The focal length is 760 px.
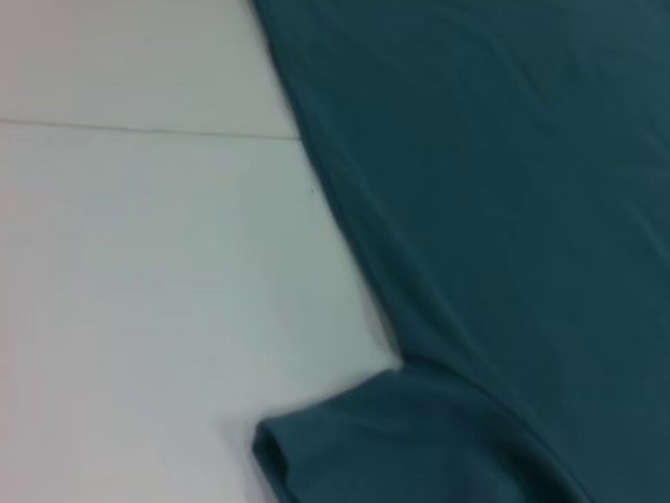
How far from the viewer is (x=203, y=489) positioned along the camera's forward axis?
9.47 inches

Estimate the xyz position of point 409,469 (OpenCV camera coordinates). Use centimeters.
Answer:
(2.6, 7.6, 26.8)

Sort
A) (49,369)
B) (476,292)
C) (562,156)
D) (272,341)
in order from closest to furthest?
(49,369), (272,341), (476,292), (562,156)

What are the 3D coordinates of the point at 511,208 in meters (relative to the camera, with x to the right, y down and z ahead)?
(0.089, -0.022, 0.391)

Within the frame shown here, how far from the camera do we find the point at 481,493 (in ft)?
0.890

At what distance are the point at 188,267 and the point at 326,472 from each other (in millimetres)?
97

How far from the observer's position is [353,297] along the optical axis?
31.7cm

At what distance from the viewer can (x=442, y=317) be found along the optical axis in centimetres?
31.8

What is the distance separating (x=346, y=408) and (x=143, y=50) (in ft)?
0.711

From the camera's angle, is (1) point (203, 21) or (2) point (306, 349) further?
(1) point (203, 21)

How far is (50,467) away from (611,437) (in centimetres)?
20.9

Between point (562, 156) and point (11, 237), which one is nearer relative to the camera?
point (11, 237)

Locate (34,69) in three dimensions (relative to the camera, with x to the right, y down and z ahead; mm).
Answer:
(-138, -84, 349)

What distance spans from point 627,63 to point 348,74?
233 mm

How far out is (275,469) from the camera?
0.253 metres

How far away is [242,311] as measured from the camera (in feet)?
0.962

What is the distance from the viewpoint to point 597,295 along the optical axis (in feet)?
1.197

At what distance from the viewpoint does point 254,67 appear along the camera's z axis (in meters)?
0.407

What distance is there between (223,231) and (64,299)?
0.074m

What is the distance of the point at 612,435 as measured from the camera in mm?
308

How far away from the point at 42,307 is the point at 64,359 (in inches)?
0.91

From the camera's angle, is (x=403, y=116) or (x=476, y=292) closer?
(x=476, y=292)

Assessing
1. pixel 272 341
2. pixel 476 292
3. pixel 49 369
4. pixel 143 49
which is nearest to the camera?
pixel 49 369
